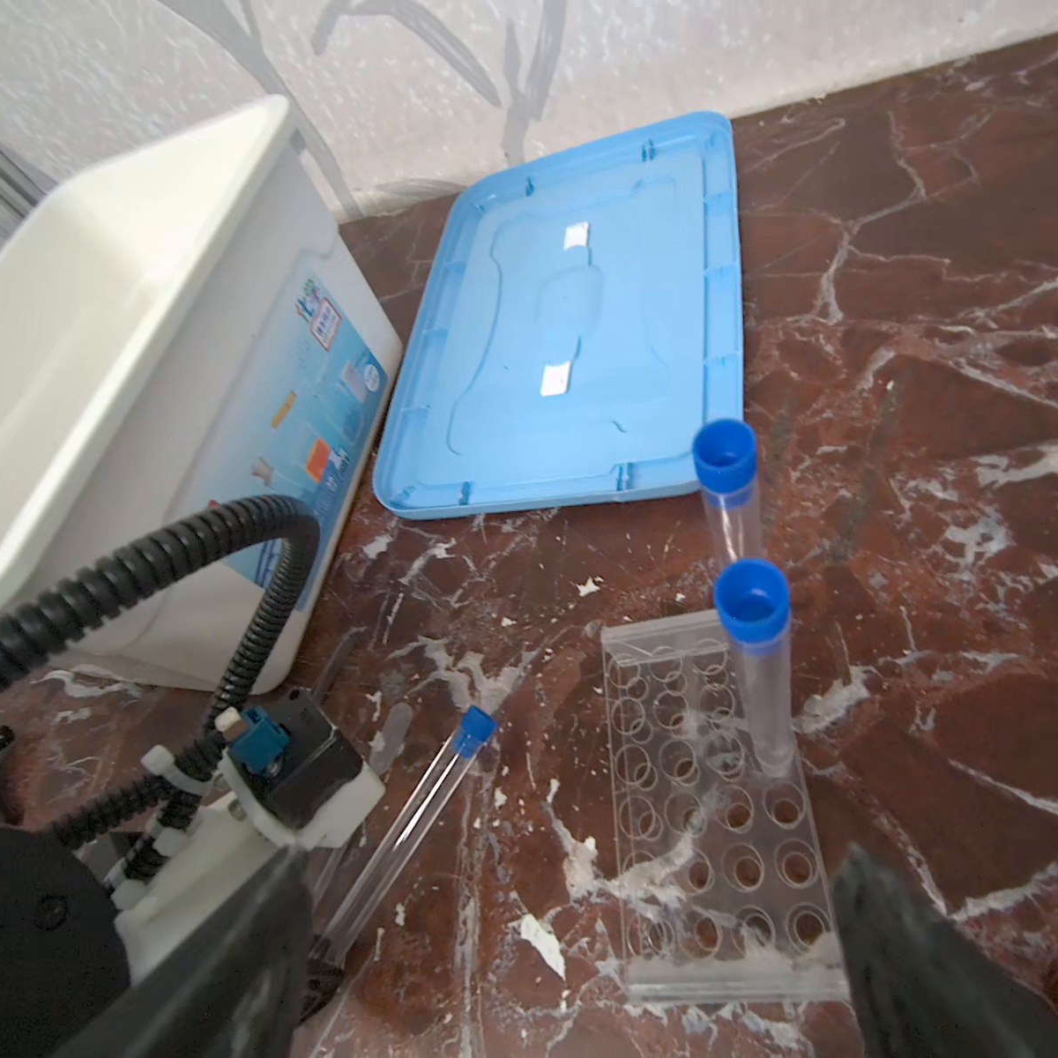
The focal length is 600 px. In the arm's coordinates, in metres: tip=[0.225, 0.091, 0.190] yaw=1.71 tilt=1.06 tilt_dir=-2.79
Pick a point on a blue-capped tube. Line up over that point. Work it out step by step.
Blue-capped tube: at (424, 806)
Spot straight below the gripper: (720, 903)
Gap right in the image ~ -0.143 m
Gap up in the image ~ 0.043 m
Image right, in the arm's axes = (cos(yaw), sin(yaw)) = (cos(1.71), sin(1.71)) = (-0.139, 0.990)
Image up, in the arm's axes = (-sin(yaw), cos(yaw)) = (-0.990, -0.139)
Move = gap right * image right + gap up * image up = -0.143 * (-0.139, 0.990) + 0.043 * (-0.990, -0.139) = (-0.023, -0.148) m
Goal = tip + move = (0.225, 0.091) + (-0.023, -0.148) = (0.202, -0.057) m
Length of the move = sqrt((-0.023)**2 + (-0.148)**2) = 0.150 m
Lined up before the move (within 0.02 m)? 0.150 >= 0.02, so no
